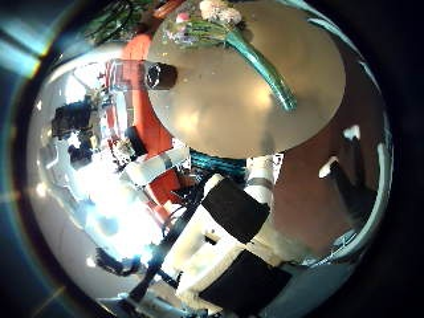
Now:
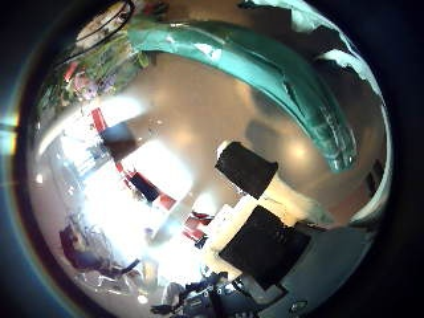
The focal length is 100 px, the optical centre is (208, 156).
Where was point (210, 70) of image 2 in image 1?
[248, 64]
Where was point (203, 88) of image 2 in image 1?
[243, 68]
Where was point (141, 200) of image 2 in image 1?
[125, 154]
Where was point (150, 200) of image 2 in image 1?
[137, 154]
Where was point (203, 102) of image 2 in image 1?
[241, 72]
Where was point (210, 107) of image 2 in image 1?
[242, 75]
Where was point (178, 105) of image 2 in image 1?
[228, 69]
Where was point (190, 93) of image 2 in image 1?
[237, 67]
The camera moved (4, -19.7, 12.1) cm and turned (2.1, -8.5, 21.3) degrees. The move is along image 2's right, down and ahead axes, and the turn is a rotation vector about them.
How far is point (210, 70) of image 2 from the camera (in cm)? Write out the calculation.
In image 1: (248, 64)
Lens distortion: too large to triangulate
Depth by eye ≈ 8.4 cm
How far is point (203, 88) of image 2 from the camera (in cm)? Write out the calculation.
In image 1: (243, 68)
Lens distortion: too large to triangulate
Depth by eye ≈ 9.8 cm
